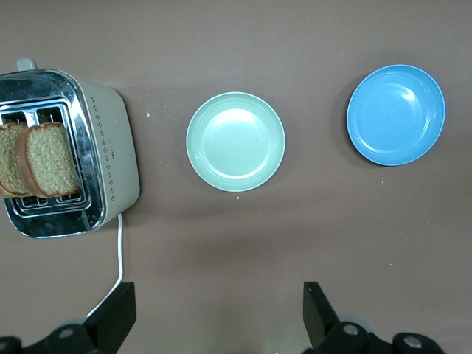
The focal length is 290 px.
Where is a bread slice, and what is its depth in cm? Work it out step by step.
Position in the image: (46, 169)
Edges: (36, 126), (53, 196)
Apparent span = √((53 - 36)² + (196 - 126)²) = 72 px
Real span ≈ 10.0 cm
Depth = focal length × real span / apparent span = 290 × 10.0 / 72 = 40.3 cm
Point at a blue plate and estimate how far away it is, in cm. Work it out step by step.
Position in the image: (397, 106)
Edges: (359, 151), (432, 78)
Apparent span = √((432 - 359)² + (151 - 78)²) = 103 px
Real span ≈ 19.8 cm
Depth = focal length × real span / apparent span = 290 × 19.8 / 103 = 55.7 cm
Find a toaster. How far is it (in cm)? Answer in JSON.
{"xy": [37, 96], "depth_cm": 40.3}
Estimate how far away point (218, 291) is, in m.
0.653
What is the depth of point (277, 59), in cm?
57.0
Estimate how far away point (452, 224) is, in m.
0.628
